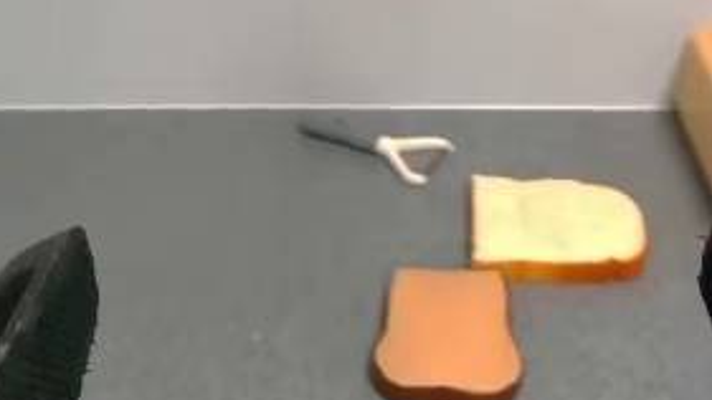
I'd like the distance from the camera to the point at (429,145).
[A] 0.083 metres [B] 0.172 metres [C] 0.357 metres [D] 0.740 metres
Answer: D
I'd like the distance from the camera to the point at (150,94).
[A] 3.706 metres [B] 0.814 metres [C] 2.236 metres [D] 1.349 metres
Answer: B
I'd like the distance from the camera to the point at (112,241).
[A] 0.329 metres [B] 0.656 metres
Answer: B
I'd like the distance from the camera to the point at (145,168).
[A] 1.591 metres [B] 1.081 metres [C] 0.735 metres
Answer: C
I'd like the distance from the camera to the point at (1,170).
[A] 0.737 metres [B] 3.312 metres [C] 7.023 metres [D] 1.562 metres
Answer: A
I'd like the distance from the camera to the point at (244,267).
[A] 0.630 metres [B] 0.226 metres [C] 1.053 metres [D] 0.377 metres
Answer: A
